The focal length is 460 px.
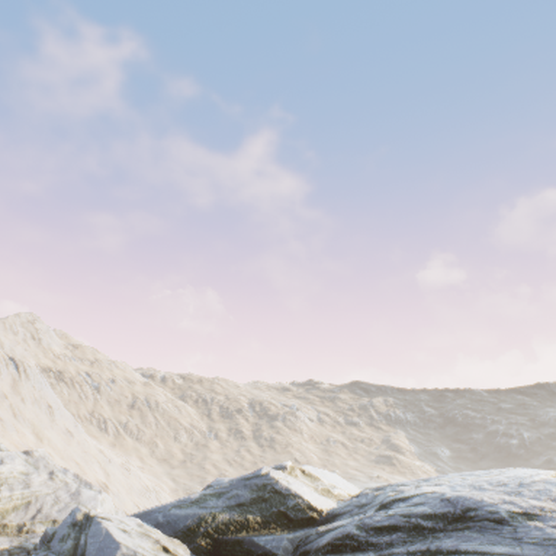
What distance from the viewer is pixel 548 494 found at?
15286 mm

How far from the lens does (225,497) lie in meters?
20.2

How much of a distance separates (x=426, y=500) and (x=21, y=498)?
21.9 meters

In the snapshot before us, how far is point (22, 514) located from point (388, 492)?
19.5 m

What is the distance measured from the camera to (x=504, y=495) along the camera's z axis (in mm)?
15668

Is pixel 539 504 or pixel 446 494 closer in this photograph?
pixel 539 504

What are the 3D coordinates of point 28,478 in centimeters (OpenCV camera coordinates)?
(-1530, 1235, 2633)

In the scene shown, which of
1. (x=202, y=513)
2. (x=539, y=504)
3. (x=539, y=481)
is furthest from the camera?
(x=202, y=513)

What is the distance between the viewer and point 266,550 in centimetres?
1744

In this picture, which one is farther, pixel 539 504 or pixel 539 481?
pixel 539 481

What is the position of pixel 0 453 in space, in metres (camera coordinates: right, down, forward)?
(-18.02, 11.51, 27.96)

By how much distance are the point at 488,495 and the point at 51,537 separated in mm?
16307

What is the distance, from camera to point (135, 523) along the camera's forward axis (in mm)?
17933

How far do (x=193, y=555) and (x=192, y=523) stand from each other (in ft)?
4.11

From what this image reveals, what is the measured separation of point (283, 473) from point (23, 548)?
1198 cm

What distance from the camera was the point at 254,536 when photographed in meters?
18.2

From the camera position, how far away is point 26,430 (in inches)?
2691

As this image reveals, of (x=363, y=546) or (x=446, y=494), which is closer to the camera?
(x=363, y=546)

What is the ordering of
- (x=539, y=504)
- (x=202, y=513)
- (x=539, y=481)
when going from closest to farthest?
1. (x=539, y=504)
2. (x=539, y=481)
3. (x=202, y=513)

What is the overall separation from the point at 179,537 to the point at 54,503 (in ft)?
37.1

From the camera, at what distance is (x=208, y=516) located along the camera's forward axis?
19194 millimetres

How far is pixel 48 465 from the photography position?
2925 cm

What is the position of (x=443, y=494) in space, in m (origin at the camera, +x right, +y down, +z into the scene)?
(5.92, 7.95, 16.54)
